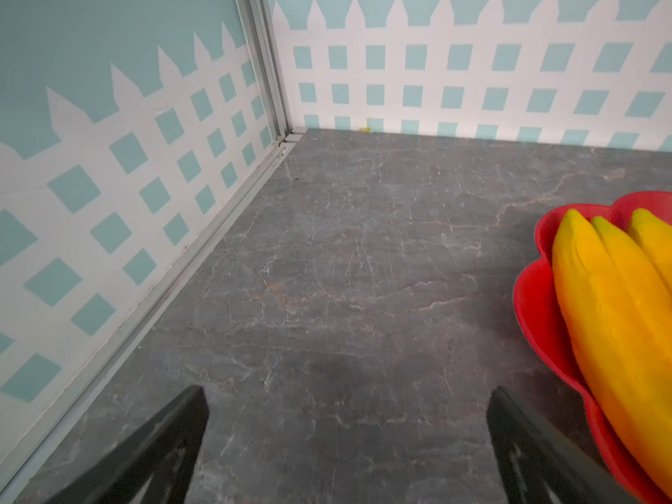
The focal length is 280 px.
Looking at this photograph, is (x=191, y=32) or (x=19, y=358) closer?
(x=19, y=358)

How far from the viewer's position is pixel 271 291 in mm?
266

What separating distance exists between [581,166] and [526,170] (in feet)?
0.219

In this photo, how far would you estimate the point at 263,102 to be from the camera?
19.20 inches

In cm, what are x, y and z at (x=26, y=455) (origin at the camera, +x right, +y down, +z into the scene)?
(-24.9, 15.3, 23.9)

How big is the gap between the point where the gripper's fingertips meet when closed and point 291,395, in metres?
0.124

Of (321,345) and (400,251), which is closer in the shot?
(321,345)

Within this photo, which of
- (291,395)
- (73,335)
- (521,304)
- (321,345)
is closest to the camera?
(521,304)

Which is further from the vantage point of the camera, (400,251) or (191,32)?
(191,32)

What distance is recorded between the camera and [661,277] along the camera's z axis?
18.3 centimetres

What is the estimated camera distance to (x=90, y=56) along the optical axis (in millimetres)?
251

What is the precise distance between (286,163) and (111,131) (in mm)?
199

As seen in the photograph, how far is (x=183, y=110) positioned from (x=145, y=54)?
6.1 cm

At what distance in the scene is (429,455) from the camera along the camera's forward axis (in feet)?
0.568

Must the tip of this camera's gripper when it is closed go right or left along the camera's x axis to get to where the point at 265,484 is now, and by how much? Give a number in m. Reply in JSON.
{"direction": "left", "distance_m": 0.044}

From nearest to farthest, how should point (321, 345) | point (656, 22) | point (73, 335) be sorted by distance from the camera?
point (321, 345)
point (73, 335)
point (656, 22)

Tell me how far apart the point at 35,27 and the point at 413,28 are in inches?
15.53

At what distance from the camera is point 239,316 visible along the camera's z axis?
0.830 ft

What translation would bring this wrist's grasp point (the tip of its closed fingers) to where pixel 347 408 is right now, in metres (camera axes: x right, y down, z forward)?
(0.006, 0.052, 0.099)

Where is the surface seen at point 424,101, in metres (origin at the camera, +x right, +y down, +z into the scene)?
(0.140, -0.223, 0.434)

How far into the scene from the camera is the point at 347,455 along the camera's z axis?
0.178m

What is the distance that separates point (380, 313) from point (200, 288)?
0.174 metres

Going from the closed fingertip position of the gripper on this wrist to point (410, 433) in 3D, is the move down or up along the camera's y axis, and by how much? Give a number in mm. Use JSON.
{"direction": "down", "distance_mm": 60}

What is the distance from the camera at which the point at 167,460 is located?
0.270 feet

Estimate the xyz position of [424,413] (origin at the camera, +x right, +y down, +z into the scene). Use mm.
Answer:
(59, 100, 188)

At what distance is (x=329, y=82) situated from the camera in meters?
0.462

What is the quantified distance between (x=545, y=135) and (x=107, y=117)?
21.86 inches
